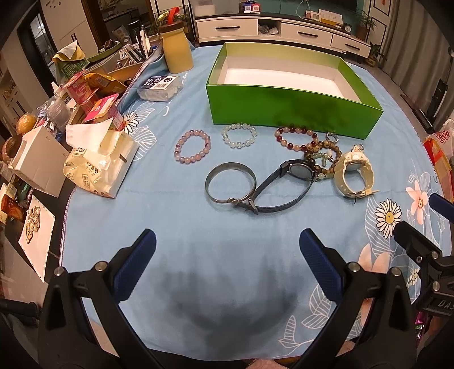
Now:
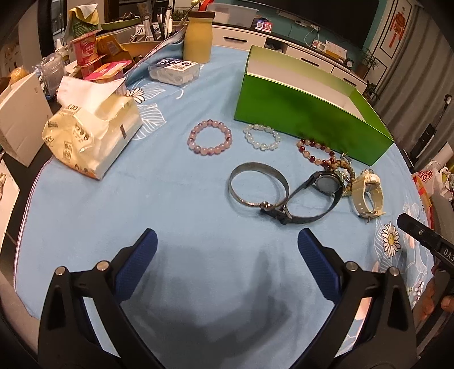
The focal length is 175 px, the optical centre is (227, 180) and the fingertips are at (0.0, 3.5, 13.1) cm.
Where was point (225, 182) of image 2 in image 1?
[204, 184]
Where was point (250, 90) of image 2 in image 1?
[217, 98]
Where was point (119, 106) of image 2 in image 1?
[115, 141]
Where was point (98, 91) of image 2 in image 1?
[97, 131]
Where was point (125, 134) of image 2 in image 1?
[125, 159]
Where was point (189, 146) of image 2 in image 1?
[175, 158]
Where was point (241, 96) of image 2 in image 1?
[212, 105]
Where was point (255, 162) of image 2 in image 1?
[227, 162]
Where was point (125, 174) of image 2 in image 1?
[131, 191]
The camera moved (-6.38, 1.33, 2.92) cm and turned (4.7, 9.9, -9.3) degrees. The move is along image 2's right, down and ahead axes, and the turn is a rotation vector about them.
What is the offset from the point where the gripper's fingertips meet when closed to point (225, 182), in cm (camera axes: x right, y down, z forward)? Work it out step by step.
Same point in image 1: (204, 184)
Lens distortion: small
With the camera's turn undone = (204, 184) rotated by (-4.7, -9.9, 9.3) degrees = (171, 192)
Disparity in x = 171 - 225 = -54 px
Pixels from centre = 171 - 227 = -56 px
Depth = (focal length * move right - pixels from centre * move ahead) / disparity = (175 * (-6.38) - (-56) * 2.92) / (-54) = (-1116.5 - (-163.52)) / (-54) = -952.98 / (-54) = 17.6 cm
Right of the camera = (x - centre x) * depth / focal length = (225 - 227) * 17.6 / 175 = -0.2 cm
Down from the camera = (y - centre y) * depth / focal length = (182 - 180) * 17.6 / 175 = 0.2 cm
Offset = (right, down, depth) - fingertips = (-0.2, 0.2, 17.6) - (0.0, 3.5, 13.1) = (-0.2, -3.3, 4.5) cm
Is that point where the fingertips would close? no
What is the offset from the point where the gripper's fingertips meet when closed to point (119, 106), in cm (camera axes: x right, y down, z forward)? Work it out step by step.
Same point in image 1: (115, 141)
Lens distortion: too large to triangulate
Estimated depth ~ 14.9 cm
Right of the camera ~ -11.5 cm
Down from the camera ~ -7.8 cm
Offset = (right, down, depth) - fingertips = (-11.5, -7.8, 14.9) - (0.0, 3.5, 13.1) = (-11.5, -11.3, 1.8) cm
Is that point where the fingertips would close? no
